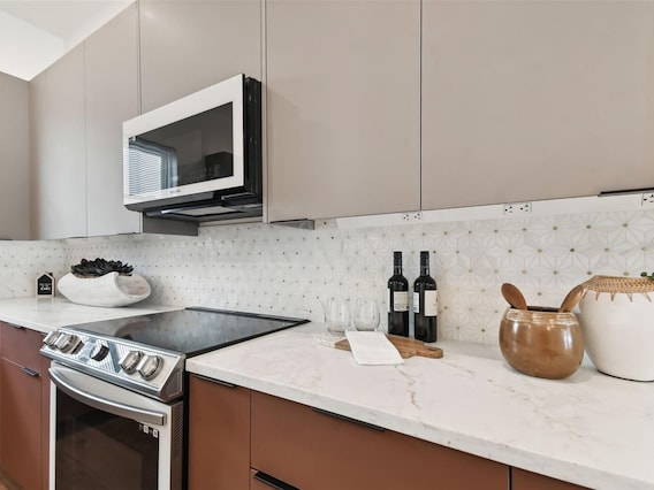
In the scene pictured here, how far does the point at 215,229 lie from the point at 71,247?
1.65 meters

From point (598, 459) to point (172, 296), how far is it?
6.47 feet

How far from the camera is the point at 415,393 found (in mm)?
710

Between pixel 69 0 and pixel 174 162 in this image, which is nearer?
pixel 174 162

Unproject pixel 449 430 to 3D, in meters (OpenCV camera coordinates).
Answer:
(0.21, 0.32, 0.57)

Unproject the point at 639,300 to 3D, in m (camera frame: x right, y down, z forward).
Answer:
(0.71, 0.13, 0.78)

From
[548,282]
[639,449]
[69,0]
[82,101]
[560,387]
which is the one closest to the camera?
[639,449]

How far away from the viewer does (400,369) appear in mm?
858

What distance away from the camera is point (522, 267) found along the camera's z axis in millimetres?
1080

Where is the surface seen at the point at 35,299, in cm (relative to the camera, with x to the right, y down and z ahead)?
(-210, 39, 228)

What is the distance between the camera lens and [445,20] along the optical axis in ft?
2.87

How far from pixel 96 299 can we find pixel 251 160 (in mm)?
1413

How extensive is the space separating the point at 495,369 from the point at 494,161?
526mm

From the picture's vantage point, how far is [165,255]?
78.5 inches

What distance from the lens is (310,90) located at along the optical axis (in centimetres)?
109

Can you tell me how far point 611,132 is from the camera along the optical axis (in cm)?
71

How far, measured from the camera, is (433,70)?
89 cm

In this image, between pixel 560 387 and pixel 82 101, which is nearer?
pixel 560 387

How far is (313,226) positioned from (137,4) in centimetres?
140

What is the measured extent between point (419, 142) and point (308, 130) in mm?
379

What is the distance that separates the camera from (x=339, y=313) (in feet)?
4.08

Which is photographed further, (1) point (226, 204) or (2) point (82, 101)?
(2) point (82, 101)

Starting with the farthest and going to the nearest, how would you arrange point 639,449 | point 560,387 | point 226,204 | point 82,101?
1. point 82,101
2. point 226,204
3. point 560,387
4. point 639,449
